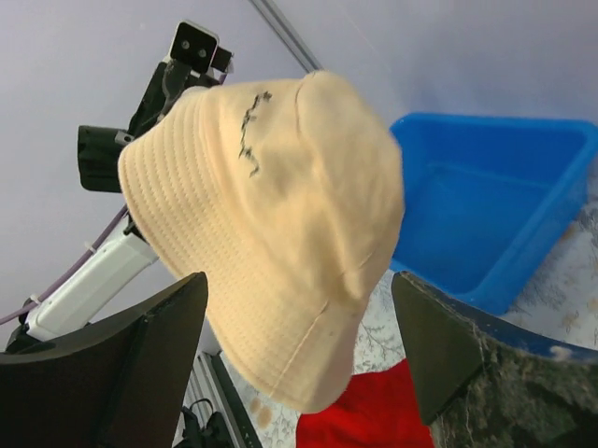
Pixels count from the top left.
end effector tip to the beige hat distance	9.0 cm
the red cloth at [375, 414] L/R of the fingertips	right
